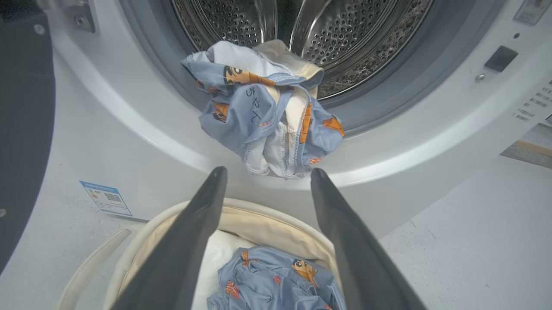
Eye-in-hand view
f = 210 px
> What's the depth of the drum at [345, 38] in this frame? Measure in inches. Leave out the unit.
20.2
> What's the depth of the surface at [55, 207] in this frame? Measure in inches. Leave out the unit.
17.6
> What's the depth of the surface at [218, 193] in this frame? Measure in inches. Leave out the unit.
3.6
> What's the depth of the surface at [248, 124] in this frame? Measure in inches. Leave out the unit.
8.6
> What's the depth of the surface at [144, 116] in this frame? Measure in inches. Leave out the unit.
10.7
